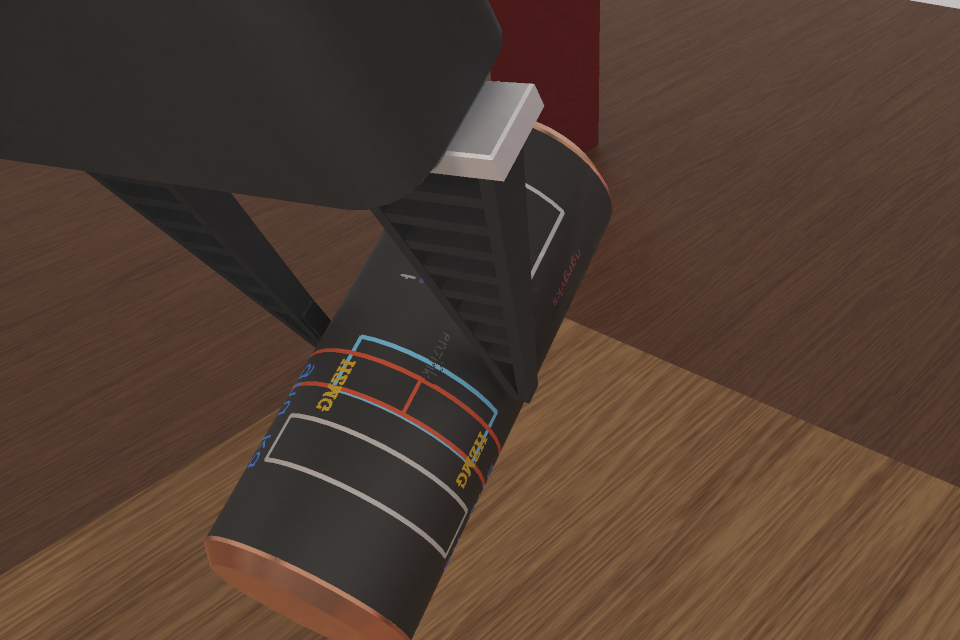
measured depth of the can near <396, 429> = 0.25 meters.
the spot at <535, 79> z-depth = 2.85 meters.
proximity winner the spot at <365, 232> vs the spot at <286, 429> = The spot at <286, 429>.
the spot at <14, 125> distance from viewpoint = 0.20 meters.
proximity winner the spot at <321, 227> vs the spot at <824, 13> = The spot at <321, 227>.
camera-to-spot at <605, 235> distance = 2.70 meters.
